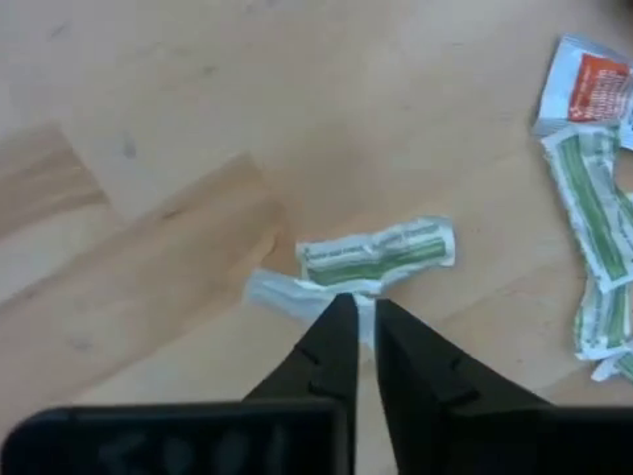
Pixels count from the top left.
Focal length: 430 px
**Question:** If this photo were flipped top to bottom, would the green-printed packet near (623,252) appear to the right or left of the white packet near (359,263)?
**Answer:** right

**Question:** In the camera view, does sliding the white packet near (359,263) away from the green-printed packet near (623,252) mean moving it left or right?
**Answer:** left

